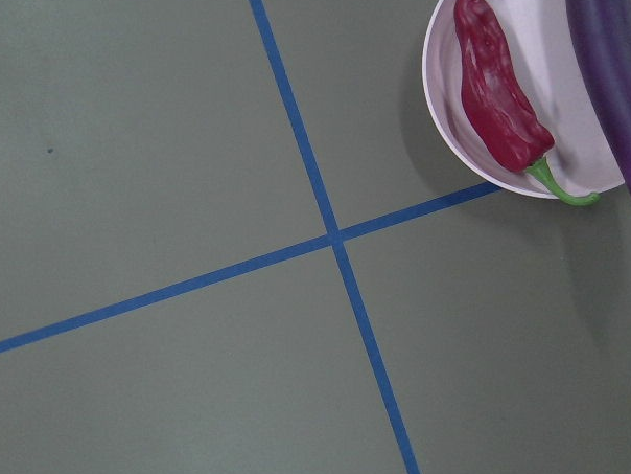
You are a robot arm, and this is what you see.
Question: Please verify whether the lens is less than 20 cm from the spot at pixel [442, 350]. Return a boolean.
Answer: False

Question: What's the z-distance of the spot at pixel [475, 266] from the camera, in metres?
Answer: Looks like 0.394 m.

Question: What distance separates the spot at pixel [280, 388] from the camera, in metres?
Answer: I'd estimate 0.414 m.

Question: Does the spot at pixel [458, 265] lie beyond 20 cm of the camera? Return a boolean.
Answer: True

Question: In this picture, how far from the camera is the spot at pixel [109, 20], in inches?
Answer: 16.5 in from the camera.

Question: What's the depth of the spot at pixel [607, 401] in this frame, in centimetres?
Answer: About 38.6 cm from the camera.

